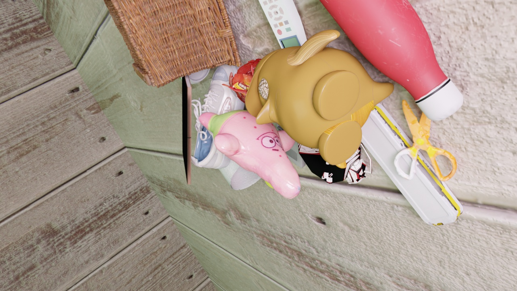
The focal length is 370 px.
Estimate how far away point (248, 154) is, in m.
0.626
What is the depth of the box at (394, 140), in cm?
55.4
